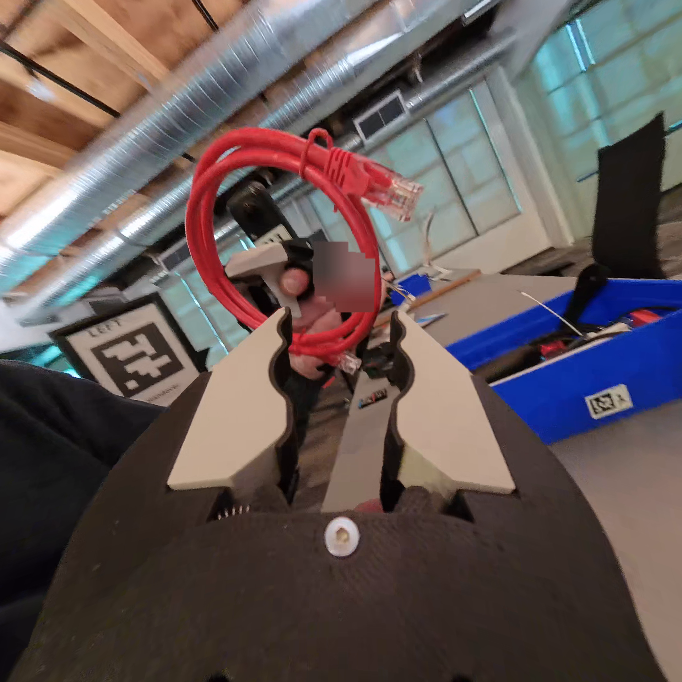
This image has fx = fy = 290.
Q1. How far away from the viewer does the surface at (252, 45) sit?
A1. Maybe 2.10 m.

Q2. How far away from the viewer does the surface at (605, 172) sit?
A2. Maybe 1.05 m.

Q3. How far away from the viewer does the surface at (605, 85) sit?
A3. Maybe 3.88 m.

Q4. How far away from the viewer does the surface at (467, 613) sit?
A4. Maybe 0.04 m.

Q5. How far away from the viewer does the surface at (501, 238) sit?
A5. Maybe 4.69 m.

